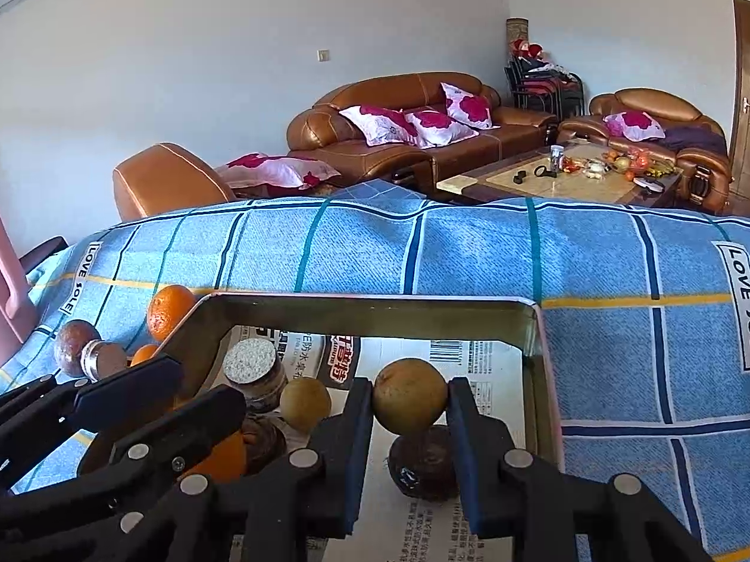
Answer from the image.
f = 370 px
Q: Please work out how wide the yellow-brown round fruit @ (409, 398) is.
A: 1 in
Q: Next: the dark fruit @ (419, 460) or the yellow-brown round fruit @ (409, 398), which is closer to the camera?
(1) the dark fruit (2) the yellow-brown round fruit
A: (2) the yellow-brown round fruit
